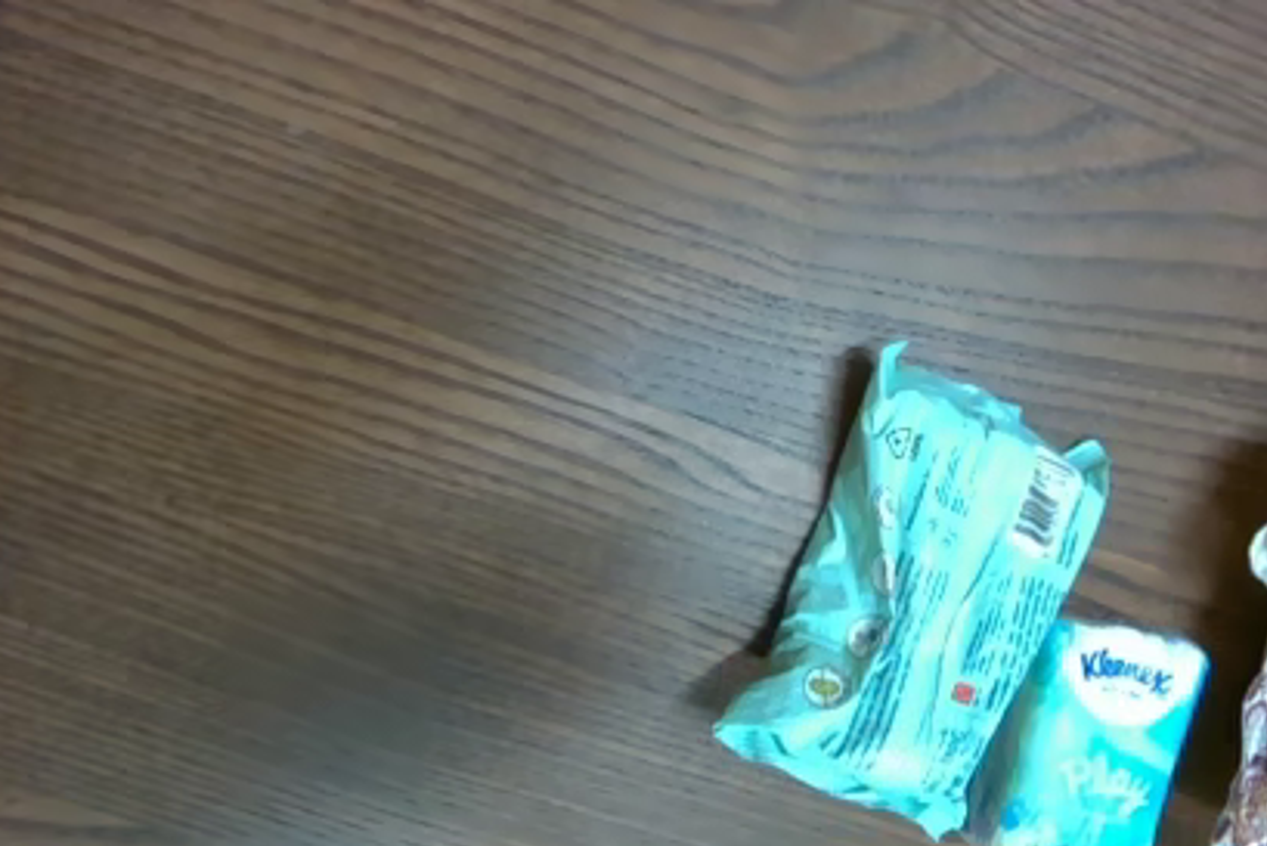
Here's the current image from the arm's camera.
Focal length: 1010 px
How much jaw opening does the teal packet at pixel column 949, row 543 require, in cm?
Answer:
around 6.9 cm
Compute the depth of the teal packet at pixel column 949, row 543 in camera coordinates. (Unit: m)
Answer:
around 0.274 m
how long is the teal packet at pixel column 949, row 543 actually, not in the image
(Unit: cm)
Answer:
around 12.0 cm
